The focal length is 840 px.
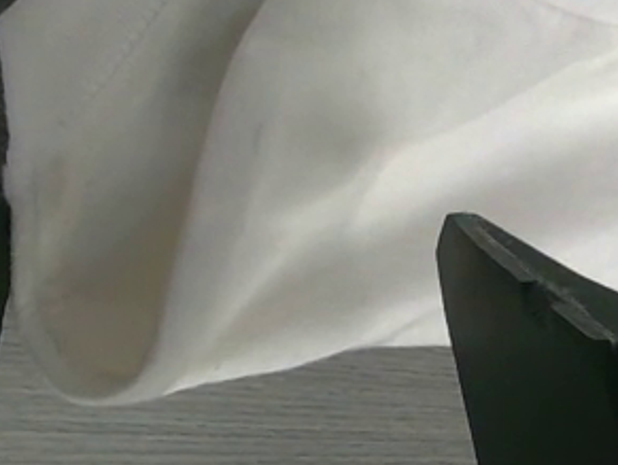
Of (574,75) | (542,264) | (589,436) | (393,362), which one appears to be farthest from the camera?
(393,362)

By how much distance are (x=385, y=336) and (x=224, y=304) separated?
4.2 cm

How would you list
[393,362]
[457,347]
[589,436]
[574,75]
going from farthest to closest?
[393,362] > [574,75] > [457,347] > [589,436]

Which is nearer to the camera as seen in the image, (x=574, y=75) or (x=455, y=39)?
(x=455, y=39)

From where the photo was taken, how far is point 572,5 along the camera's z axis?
0.560ft

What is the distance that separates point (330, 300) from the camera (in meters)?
0.170

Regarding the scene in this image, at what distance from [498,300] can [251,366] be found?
0.198ft

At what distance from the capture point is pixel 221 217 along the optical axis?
151 millimetres

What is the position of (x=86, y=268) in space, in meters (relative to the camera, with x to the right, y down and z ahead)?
(-0.041, 0.007, 0.152)

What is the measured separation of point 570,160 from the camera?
0.639ft

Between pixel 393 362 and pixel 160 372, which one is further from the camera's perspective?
pixel 393 362

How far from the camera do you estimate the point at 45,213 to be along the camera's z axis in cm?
14.4

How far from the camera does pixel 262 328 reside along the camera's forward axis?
16.5 centimetres

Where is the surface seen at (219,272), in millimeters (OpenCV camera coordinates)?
(-16, 7, 154)

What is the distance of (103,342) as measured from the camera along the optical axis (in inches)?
6.09

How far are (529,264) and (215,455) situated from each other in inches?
4.19

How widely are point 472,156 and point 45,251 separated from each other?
3.54 inches

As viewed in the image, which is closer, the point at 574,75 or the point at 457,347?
the point at 457,347

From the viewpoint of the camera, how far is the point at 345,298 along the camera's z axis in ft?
0.564

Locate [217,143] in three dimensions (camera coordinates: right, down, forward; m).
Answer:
(-0.016, -0.016, 0.146)

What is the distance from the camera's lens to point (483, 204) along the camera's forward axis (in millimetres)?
187

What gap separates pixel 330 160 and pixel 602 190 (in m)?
0.076

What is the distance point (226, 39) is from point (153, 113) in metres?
0.019
